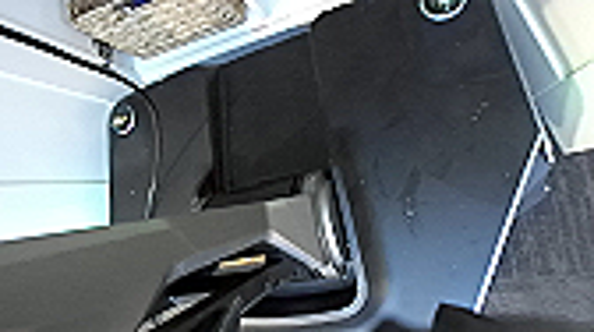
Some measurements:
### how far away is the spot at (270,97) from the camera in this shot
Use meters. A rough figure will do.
~0.51 m.

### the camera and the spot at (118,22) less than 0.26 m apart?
No.

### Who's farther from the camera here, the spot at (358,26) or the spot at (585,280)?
The spot at (585,280).

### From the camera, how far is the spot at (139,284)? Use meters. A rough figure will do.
~0.13 m.

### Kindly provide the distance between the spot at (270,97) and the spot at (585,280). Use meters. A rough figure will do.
~0.67 m.

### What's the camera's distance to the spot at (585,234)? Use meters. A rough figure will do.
~0.57 m.

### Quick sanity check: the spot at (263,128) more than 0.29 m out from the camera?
Yes.

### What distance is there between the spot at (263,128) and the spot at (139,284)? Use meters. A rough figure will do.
~0.39 m.

